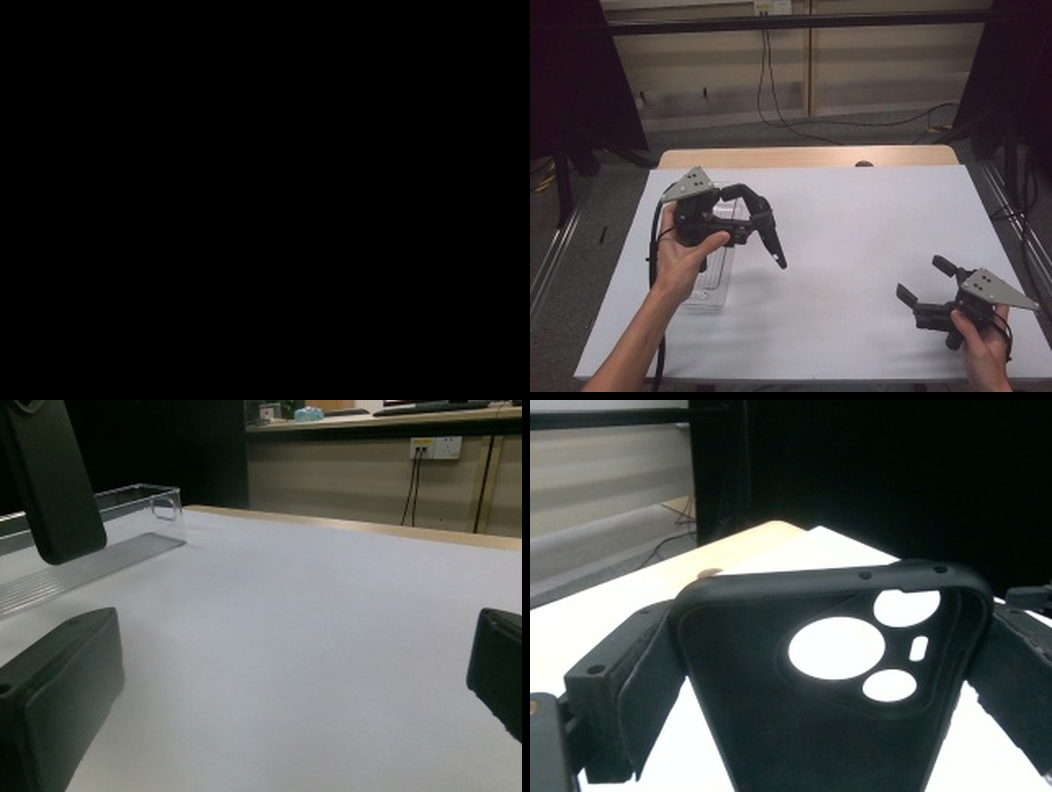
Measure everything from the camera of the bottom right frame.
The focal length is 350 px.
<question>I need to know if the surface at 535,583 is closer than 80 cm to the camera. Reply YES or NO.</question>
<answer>NO</answer>
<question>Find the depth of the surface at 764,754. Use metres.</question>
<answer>0.111 m</answer>
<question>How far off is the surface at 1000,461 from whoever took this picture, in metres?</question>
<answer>0.840 m</answer>
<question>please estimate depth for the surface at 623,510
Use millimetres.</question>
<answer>1605 mm</answer>
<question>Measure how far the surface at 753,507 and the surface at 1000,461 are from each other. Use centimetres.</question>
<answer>100.2 cm</answer>
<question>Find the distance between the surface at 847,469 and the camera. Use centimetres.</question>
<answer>116.0 cm</answer>
